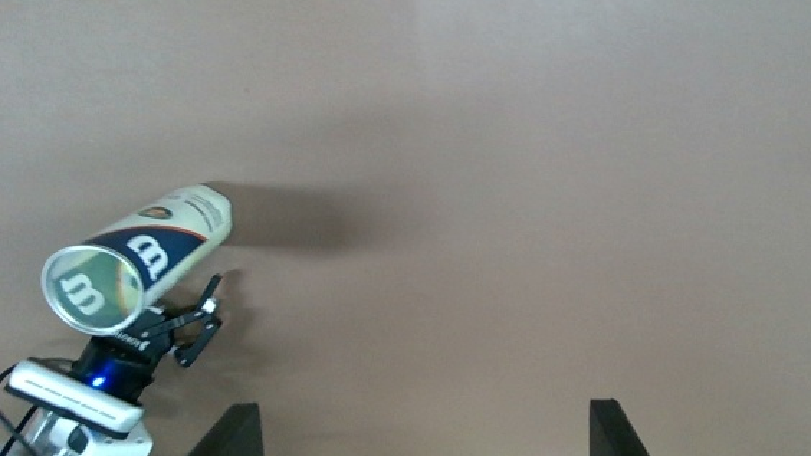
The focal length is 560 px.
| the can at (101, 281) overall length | 19.4 cm |
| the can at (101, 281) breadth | 7.2 cm |
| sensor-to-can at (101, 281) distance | 47.1 cm |
